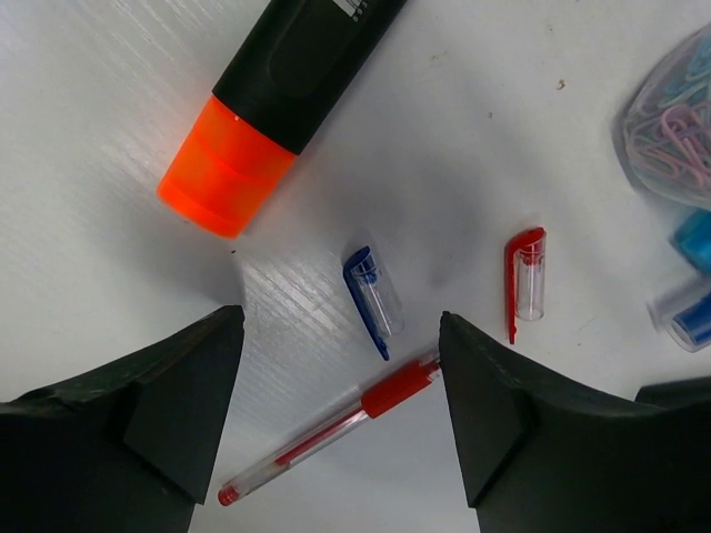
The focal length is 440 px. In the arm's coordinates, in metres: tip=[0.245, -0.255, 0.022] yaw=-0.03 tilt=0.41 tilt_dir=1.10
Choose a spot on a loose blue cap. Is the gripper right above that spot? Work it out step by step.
Loose blue cap: at (372, 298)
Going straight down, the gripper lands at: (333, 302)
Error right in the image ≈ 0.014 m
Error up in the image ≈ 0.001 m
Image right, in the arm's axes = (cos(yaw), sin(yaw)) = (cos(-0.03), sin(-0.03)) = (1.000, -0.030)
Image up, in the arm's axes = (-sin(yaw), cos(yaw)) = (0.030, 1.000)
Move = error right × image right + error up × image up = 0.014 × (1.000, -0.030) + 0.001 × (0.030, 1.000) = (0.014, 0.001) m
Goal = tip + move = (0.245, -0.255) + (0.014, 0.001) = (0.259, -0.254) m
Length of the move = √(0.014² + 0.001²) = 0.014 m
Lined up (within 0.02 m)? 0.014 < 0.02, so yes
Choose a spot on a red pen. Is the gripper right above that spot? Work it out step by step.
Red pen: at (333, 428)
Going straight down, the gripper lands at: (333, 302)
Error right in the image ≈ -0.002 m
Error up in the image ≈ -0.063 m
Image right, in the arm's axes = (cos(yaw), sin(yaw)) = (cos(-0.03), sin(-0.03)) = (1.000, -0.030)
Image up, in the arm's axes = (-sin(yaw), cos(yaw)) = (0.030, 1.000)
Move = error right × image right + error up × image up = -0.002 × (1.000, -0.030) + (-0.063) × (0.030, 1.000) = (-0.004, -0.063) m
Goal = tip + move = (0.245, -0.255) + (-0.004, -0.063) = (0.241, -0.318) m
Length of the move = √((-0.004)² + (-0.063)²) = 0.063 m
Lined up (within 0.02 m)? 0.063 ≥ 0.02, so no
